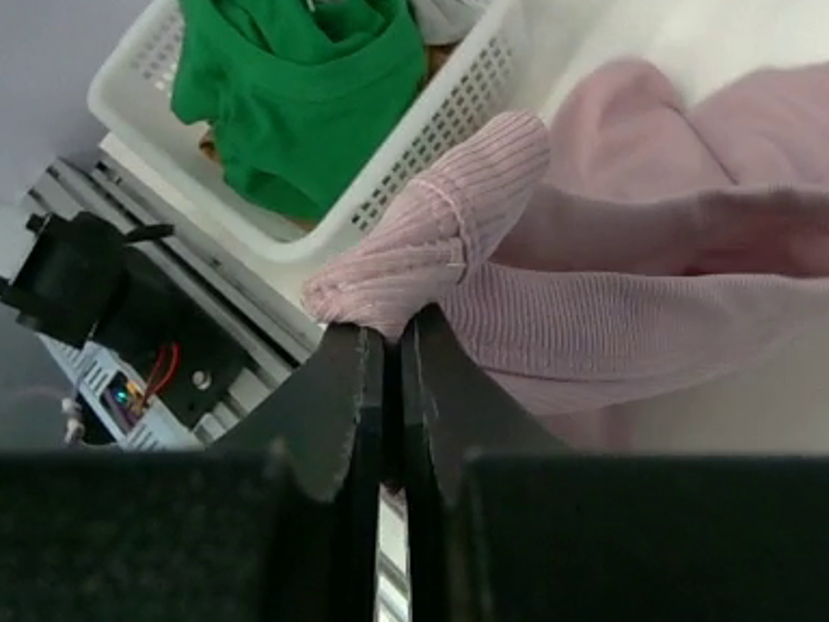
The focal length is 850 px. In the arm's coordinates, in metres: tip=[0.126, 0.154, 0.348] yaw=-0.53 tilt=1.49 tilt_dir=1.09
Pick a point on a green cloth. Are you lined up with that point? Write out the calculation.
Green cloth: pixel (301, 80)
Spot straight below the gripper: (768, 583)
Offset right in the picture ≈ -0.196 m
Offset up in the picture ≈ 0.299 m
Picture right, in the arm's axes = (cos(yaw), sin(yaw)) = (cos(-0.53), sin(-0.53)) = (0.863, -0.506)
Picture up, in the arm's axes = (-sin(yaw), cos(yaw)) = (0.506, 0.863)
Move = offset right × picture right + offset up × picture up = -0.196 × (0.863, -0.506) + 0.299 × (0.506, 0.863) = (-0.018, 0.357) m
Goal = tip + move = (0.126, 0.154) + (-0.018, 0.357) = (0.108, 0.511) m
Distance to move = √((-0.018)² + 0.357²) = 0.357 m
Lined up (within 0.02 m)? 0.357 ≥ 0.02, so no
